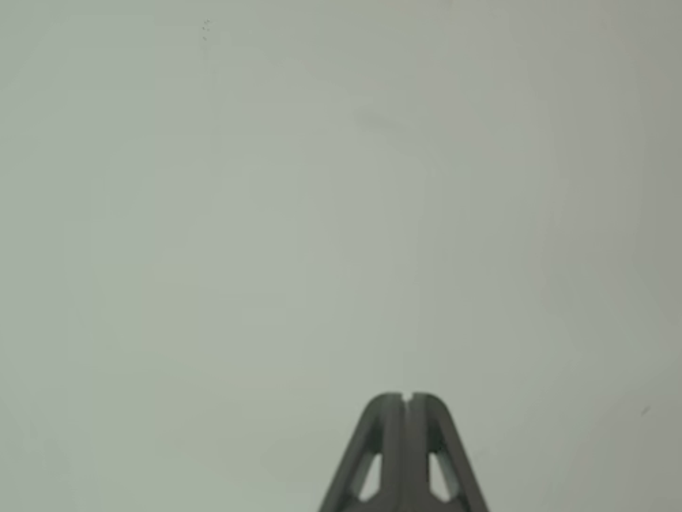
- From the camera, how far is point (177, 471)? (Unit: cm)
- Roughly 65.4 centimeters
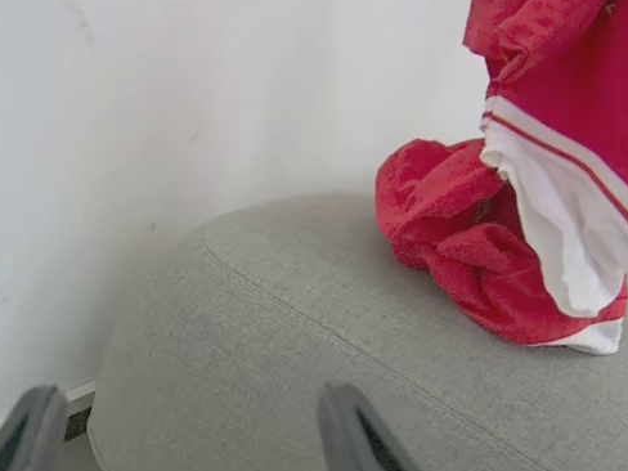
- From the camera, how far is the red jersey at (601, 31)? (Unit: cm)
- Roughly 38.8 centimeters
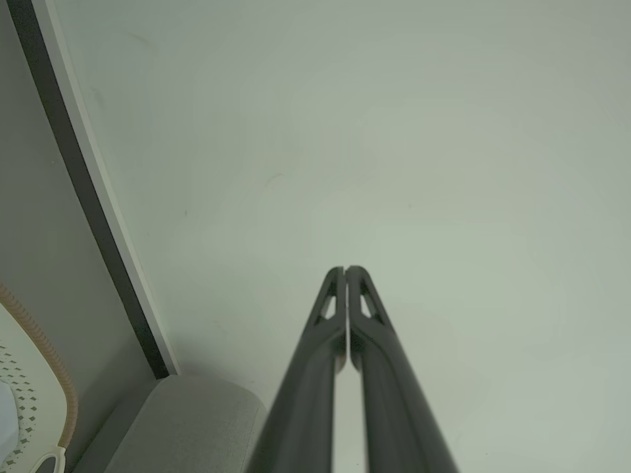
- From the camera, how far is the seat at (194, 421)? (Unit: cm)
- Roughly 62.5 centimeters
